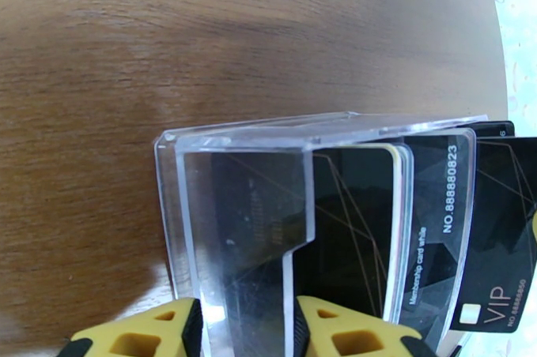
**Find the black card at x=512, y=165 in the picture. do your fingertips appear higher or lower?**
lower

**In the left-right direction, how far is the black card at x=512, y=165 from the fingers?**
right: 9.5 cm

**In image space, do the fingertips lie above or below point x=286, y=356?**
above

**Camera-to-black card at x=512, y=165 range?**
9.2 cm

